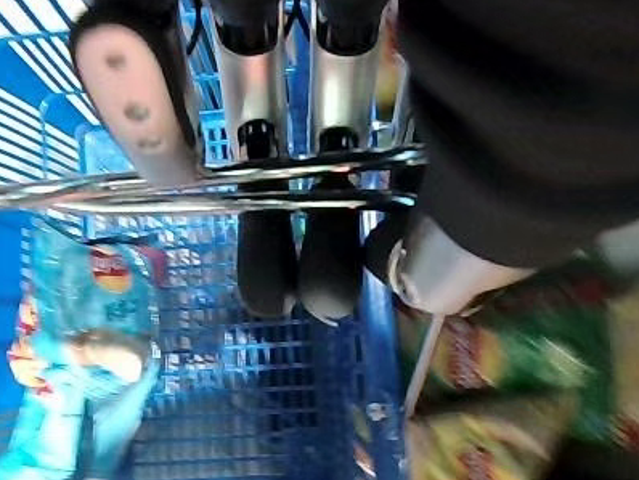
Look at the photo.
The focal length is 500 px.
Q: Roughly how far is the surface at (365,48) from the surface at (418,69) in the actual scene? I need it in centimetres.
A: Approximately 5.4 centimetres.
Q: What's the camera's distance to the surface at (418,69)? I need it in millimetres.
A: It's about 67 millimetres away.
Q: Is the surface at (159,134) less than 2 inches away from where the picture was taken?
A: Nope
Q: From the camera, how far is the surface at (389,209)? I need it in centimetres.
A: 11.9 centimetres or so.
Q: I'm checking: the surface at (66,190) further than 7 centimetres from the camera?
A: Yep
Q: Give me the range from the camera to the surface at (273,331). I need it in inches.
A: Approximately 16.9 inches.
